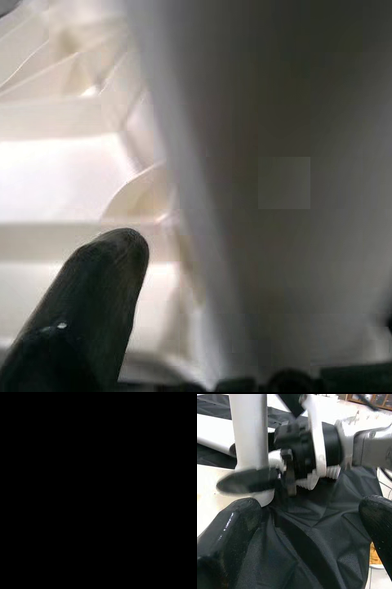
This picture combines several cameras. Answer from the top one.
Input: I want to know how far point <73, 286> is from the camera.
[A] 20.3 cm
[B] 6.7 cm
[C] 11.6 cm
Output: B
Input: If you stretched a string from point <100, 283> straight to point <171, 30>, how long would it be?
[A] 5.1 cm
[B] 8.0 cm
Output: B
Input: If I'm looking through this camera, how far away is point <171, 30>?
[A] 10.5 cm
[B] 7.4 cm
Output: A
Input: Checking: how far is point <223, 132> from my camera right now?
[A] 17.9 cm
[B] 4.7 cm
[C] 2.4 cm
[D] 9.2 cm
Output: D
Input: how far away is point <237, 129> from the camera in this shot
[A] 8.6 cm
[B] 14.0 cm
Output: A
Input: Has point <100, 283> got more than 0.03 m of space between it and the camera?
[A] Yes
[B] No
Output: A
